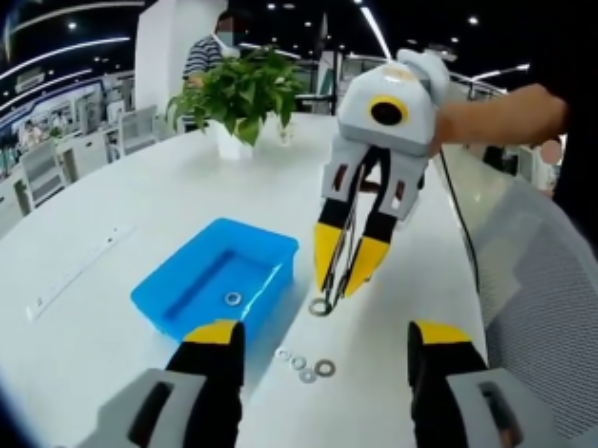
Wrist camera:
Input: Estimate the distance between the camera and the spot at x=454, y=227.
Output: 395 mm
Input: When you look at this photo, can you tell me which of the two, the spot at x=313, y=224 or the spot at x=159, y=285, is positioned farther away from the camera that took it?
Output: the spot at x=313, y=224
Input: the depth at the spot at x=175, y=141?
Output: 938 mm
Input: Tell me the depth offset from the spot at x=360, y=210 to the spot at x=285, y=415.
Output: -289 mm
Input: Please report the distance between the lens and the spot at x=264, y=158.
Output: 695 mm
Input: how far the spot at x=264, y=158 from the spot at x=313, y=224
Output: 382 mm
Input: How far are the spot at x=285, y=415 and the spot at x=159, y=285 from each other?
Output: 182 mm
